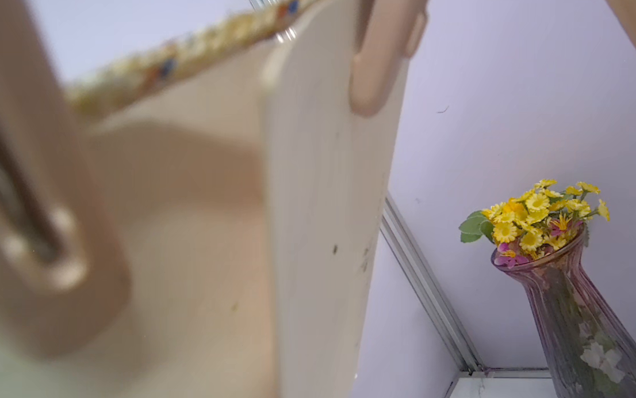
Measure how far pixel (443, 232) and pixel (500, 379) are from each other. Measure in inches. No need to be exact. 9
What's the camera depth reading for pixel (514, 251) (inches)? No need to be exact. 17
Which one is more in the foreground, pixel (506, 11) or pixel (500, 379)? pixel (506, 11)
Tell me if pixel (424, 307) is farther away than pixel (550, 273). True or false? true
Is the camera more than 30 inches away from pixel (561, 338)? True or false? false
